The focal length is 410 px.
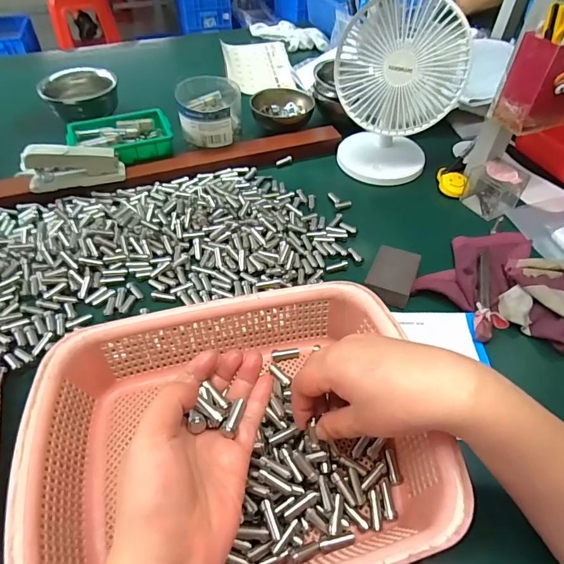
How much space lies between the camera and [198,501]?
0.21m

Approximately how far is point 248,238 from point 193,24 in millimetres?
2258

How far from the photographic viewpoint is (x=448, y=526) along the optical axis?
0.843 feet

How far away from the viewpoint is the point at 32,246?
1.600ft

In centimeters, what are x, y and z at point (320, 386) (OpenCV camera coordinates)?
(2.7, 7.3, 28.3)

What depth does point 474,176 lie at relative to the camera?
1.892 ft

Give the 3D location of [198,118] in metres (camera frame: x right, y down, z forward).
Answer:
(-0.121, -0.238, 0.592)

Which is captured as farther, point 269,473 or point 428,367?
point 269,473

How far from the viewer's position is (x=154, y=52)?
94.9cm

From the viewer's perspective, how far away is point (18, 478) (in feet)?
0.88

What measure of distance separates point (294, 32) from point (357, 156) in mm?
492

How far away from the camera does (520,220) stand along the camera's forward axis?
1.807 feet

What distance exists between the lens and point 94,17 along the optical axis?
205.8 cm

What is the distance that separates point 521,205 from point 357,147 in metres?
0.25

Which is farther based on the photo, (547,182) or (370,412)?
(547,182)

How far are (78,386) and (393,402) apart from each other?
0.26 m

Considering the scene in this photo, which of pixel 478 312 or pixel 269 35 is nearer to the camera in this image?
pixel 478 312

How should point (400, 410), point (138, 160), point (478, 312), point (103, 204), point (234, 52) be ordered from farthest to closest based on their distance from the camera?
point (234, 52), point (138, 160), point (103, 204), point (478, 312), point (400, 410)

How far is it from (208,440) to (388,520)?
0.16 metres

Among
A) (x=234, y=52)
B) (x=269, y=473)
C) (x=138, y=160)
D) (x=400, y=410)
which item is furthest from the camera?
(x=234, y=52)

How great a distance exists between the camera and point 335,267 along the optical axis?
1.608 feet

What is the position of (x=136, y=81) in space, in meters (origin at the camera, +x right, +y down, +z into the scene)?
(-0.340, -0.469, 0.951)

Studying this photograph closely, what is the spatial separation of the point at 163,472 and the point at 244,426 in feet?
0.23
